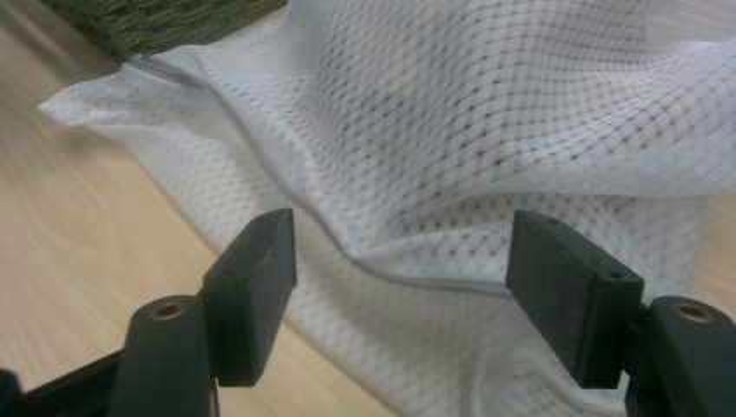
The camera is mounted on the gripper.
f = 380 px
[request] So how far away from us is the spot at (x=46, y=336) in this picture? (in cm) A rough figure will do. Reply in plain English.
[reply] It's roughly 18cm from the lens.
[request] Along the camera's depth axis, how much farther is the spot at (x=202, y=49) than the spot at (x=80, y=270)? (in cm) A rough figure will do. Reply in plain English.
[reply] 8cm farther.
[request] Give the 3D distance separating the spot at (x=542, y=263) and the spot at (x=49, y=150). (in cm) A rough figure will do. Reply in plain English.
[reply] They're about 29cm apart.
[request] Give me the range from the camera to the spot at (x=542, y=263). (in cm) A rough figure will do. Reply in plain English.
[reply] 9cm, roughly.
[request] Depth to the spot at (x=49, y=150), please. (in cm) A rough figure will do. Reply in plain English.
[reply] Around 24cm.
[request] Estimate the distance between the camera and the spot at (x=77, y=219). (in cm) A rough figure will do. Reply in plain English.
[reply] About 21cm.
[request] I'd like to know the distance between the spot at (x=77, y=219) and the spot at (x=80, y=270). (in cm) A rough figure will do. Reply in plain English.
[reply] Straight line: 3cm.
